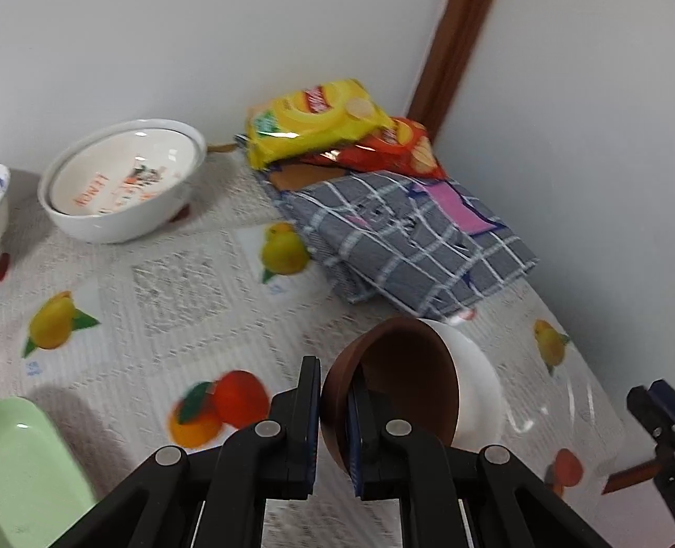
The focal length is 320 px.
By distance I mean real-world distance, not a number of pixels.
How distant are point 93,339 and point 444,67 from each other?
66.3 centimetres

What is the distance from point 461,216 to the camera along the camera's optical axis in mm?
380

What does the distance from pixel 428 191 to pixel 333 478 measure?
333 millimetres

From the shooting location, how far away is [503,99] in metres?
0.45

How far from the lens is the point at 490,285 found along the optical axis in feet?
1.11

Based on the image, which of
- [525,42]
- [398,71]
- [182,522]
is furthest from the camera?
[398,71]

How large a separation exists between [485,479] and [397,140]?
0.43 metres

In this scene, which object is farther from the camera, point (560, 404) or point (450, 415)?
point (560, 404)

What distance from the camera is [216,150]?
1.364ft

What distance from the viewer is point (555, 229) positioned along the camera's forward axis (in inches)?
17.52

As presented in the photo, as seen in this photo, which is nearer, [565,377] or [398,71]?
[565,377]

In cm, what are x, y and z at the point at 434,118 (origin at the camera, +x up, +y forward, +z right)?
(31.1, 56.7, 19.4)

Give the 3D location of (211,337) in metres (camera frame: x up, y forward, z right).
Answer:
(-0.052, 0.246, -0.104)

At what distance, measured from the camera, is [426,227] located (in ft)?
1.19

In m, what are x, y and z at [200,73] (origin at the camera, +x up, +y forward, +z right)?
(0.265, 0.334, -0.177)

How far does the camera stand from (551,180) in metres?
0.43

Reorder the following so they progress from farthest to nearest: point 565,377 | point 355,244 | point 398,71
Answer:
point 398,71, point 565,377, point 355,244

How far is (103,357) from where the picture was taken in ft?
0.67

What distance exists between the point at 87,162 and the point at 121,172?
0.161 feet

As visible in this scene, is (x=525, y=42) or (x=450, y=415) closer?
(x=450, y=415)

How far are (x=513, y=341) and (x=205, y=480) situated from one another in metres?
0.35

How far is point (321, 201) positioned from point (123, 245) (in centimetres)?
21.0

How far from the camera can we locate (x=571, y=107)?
0.35m
